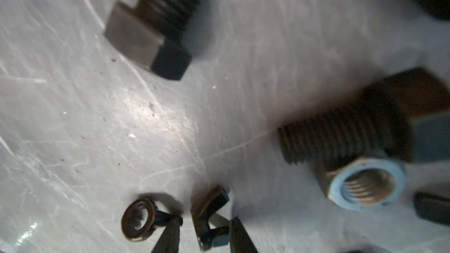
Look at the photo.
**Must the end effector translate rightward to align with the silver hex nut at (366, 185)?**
yes

